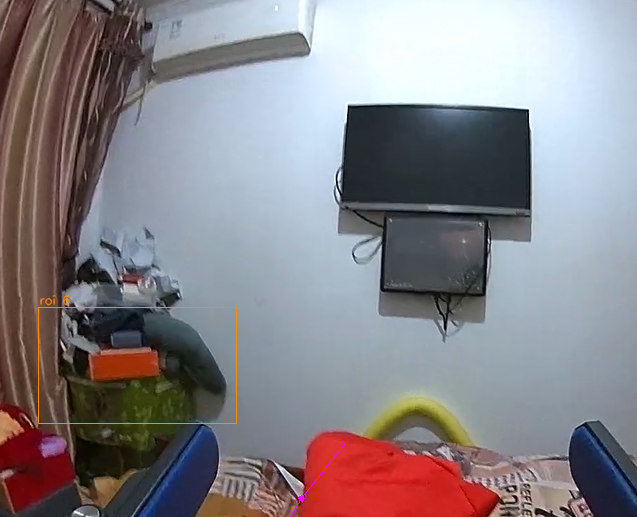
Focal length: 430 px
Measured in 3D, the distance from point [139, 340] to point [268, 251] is 0.64 m.
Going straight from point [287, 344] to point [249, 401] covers 0.32 m.
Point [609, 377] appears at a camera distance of 1.36 m.
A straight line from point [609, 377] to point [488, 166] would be 0.98 m long.
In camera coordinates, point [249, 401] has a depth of 1.79 m.
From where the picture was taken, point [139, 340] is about 1.48 m away.
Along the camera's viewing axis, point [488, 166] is 1.49 m out.
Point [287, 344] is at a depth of 1.75 m.
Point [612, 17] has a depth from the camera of 1.40 m.
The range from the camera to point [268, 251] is 1.79 m.
